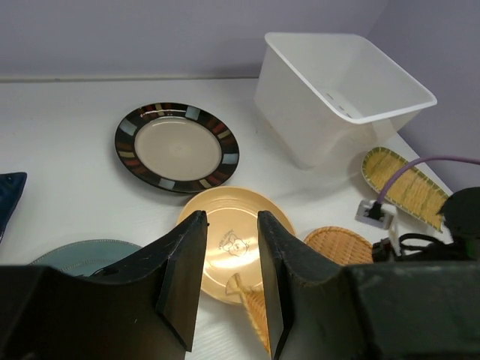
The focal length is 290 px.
Prompt: Should a centred tool travel away from or towards the left side of the frame to grab the blue plate at <82, 258>?
Response: towards

Prompt: A person stands in front of the camera, facing it. Which of their hands, right or left, is nearer to the blue plate at <82, 258>?
Response: right

